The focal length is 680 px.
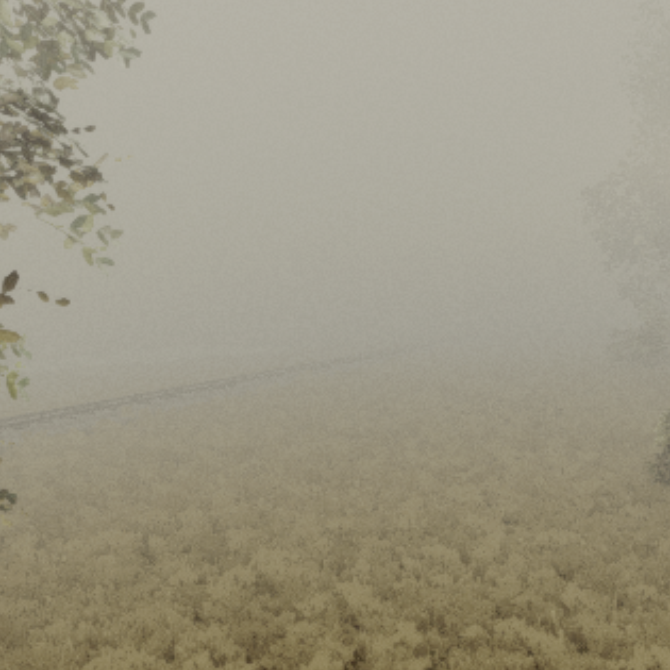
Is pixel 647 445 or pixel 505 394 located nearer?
pixel 647 445

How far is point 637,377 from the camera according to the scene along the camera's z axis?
34554 millimetres

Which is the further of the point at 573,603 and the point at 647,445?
the point at 647,445

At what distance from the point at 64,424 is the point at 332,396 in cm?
1280

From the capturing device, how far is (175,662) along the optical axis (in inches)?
347

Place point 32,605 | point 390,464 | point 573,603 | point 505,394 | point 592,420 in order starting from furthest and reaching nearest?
point 505,394 > point 592,420 > point 390,464 > point 32,605 > point 573,603

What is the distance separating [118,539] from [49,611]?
9.73ft

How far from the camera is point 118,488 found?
17.2 meters

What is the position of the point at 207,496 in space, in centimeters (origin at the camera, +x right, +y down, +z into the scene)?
(-323, 423, 1698)

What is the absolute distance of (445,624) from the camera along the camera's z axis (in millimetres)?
10033

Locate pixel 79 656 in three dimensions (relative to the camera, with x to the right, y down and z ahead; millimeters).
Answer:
(-3543, 4507, 9012)

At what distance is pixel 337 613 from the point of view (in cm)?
952

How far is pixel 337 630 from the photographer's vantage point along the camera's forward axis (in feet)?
28.8

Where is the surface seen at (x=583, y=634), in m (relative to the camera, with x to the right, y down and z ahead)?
(3.66, 4.45, 9.36)

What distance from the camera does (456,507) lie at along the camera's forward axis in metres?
14.1

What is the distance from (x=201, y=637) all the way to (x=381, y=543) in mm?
4230

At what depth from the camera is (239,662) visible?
8614mm

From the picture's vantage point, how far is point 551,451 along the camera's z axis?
19.5 metres

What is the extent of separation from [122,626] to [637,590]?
8.00m

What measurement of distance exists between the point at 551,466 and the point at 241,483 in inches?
342

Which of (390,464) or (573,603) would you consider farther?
(390,464)

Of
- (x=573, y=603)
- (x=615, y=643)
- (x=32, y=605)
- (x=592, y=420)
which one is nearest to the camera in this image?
(x=615, y=643)
